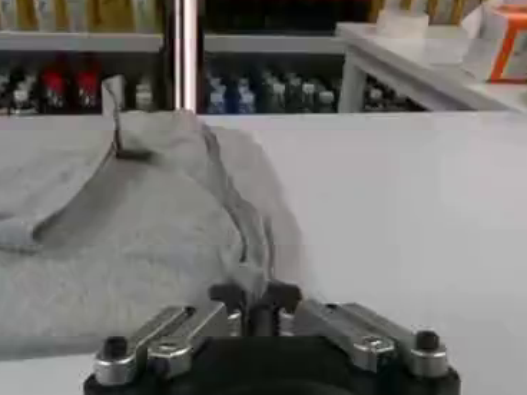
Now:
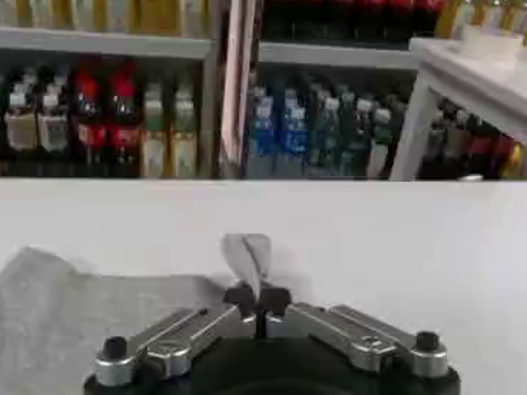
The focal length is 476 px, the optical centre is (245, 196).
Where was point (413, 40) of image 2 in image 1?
[338, 25]
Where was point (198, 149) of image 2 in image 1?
hidden
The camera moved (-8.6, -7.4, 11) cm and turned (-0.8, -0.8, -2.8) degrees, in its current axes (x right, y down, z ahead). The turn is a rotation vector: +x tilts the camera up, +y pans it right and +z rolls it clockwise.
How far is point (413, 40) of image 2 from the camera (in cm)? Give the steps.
Match in image 1: (338, 25)
Lens distortion: small
Corrected for the turn = (338, 25) rotated by (0.8, 0.8, 2.8) degrees = (354, 22)
Parallax in x = 354 − 413 = -59 px
Pixels from centre = 354 − 245 = 109 px
Depth = (focal length × move right − pixels from centre × move ahead) ÷ parallax = (476 × (-8.6) − 109 × 11) ÷ (-59) = (-4093.6 − 1199) ÷ (-59) = -5292.6 ÷ (-59) = 89.7 cm
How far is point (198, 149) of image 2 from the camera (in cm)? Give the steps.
Match in image 1: hidden, so can't triangulate
Estimated depth ≈ 112.4 cm
